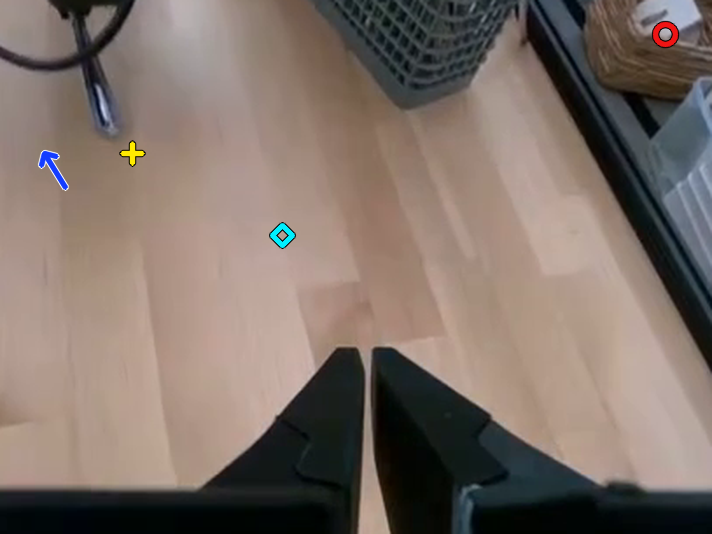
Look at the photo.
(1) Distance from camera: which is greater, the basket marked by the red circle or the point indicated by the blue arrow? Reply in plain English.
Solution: In terms of distance to the camera, between the basket marked by the red circle and the point indicated by the blue arrow the larger belongs to the basket marked by the red circle.
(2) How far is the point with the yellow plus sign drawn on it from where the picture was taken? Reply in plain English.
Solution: Along the camera's viewing axis, the point with the yellow plus sign drawn on it is 0.39m out.
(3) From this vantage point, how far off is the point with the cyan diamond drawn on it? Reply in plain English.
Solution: Measured from the camera, the point with the cyan diamond drawn on it is 0.39m away.
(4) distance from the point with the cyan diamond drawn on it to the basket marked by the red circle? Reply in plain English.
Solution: The real-world distance between the point with the cyan diamond drawn on it and the basket marked by the red circle is approximately 1.83m.
